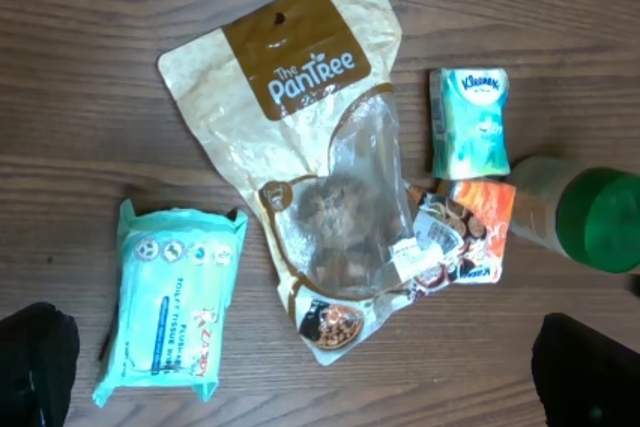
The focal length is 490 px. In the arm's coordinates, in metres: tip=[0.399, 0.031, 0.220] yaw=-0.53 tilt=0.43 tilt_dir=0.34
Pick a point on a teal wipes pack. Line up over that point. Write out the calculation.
Teal wipes pack: pixel (181, 244)
Going straight down, the gripper lands at: (198, 167)
Error right in the image: about -0.012 m
Error up in the image: about -0.043 m
Image right, in the arm's axes = (cos(yaw), sin(yaw)) = (cos(-0.53), sin(-0.53)) = (0.863, -0.506)
Image up, in the arm's axes = (-sin(yaw), cos(yaw)) = (0.506, 0.863)
Move = error right * image right + error up * image up = -0.012 * (0.863, -0.506) + (-0.043) * (0.506, 0.863) = (-0.032, -0.031) m
New position = tip + move = (0.399, 0.031) + (-0.032, -0.031) = (0.367, 0.000) m
Length of the move = sqrt((-0.032)^2 + (-0.031)^2) = 0.045 m
Already lined up (within 0.02 m)? 0.045 >= 0.02, so no
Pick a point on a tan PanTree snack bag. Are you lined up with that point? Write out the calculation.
Tan PanTree snack bag: pixel (280, 86)
Going straight down, the gripper lands at: (198, 167)
Error right in the image: about 0.045 m
Error up in the image: about 0.052 m
Image right, in the arm's axes = (cos(yaw), sin(yaw)) = (cos(-0.53), sin(-0.53)) = (0.863, -0.506)
Image up, in the arm's axes = (-sin(yaw), cos(yaw)) = (0.506, 0.863)
Move = error right * image right + error up * image up = 0.045 * (0.863, -0.506) + 0.052 * (0.506, 0.863) = (0.065, 0.022) m
New position = tip + move = (0.399, 0.031) + (0.065, 0.022) = (0.464, 0.053) m
Length of the move = sqrt(0.065^2 + 0.022^2) = 0.069 m
Lined up (within 0.02 m)? 0.069 >= 0.02, so no
